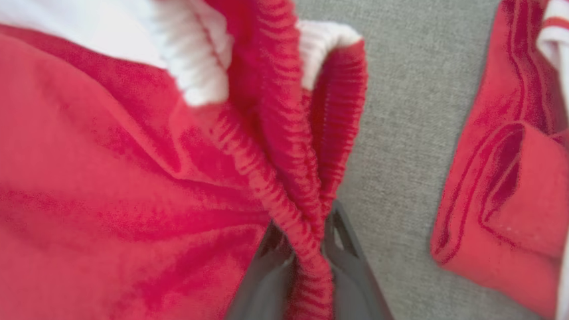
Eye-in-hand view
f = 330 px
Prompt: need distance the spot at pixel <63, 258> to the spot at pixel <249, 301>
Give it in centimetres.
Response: Just about 7.6 centimetres.

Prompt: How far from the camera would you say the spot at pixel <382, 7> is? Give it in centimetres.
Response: It's 12.1 centimetres away.

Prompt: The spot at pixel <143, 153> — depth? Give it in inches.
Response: It's 4.5 inches away.

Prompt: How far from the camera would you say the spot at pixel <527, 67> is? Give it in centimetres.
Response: It's 9.9 centimetres away.

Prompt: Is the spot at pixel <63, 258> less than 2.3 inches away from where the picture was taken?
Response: No

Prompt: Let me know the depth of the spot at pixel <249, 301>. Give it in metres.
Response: The depth is 0.065 metres.

